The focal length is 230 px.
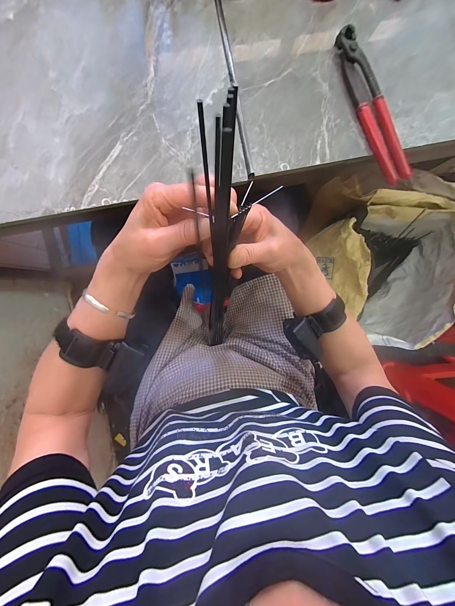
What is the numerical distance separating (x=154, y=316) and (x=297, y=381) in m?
0.31

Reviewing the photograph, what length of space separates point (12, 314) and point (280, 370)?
0.78 meters

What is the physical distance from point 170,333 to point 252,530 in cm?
35.1

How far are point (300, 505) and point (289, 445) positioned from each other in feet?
0.23

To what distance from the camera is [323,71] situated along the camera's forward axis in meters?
0.31

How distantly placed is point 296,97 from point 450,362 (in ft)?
4.74

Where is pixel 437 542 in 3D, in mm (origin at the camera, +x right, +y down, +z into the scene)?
(134, 153, 148)

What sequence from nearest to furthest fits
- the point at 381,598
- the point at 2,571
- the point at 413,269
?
1. the point at 381,598
2. the point at 2,571
3. the point at 413,269

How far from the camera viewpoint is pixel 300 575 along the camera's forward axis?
0.435 ft

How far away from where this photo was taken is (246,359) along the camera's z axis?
433 mm

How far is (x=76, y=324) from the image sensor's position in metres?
0.25

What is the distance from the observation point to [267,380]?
402 millimetres

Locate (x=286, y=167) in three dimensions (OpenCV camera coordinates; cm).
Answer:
(8.1, -18.4, 31.5)

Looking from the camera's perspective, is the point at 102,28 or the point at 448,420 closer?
the point at 102,28

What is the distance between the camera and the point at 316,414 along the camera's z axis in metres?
0.29

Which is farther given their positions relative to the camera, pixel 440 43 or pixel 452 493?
pixel 440 43

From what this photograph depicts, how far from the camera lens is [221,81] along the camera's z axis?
0.30 metres

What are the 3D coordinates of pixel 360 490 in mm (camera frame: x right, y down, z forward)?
(104, 148, 182)

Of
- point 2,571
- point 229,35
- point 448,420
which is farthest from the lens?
point 448,420

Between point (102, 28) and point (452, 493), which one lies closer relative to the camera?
point (452, 493)

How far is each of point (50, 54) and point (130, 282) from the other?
0.31 metres

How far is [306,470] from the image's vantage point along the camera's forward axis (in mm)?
202

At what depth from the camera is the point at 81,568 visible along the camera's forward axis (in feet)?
0.53
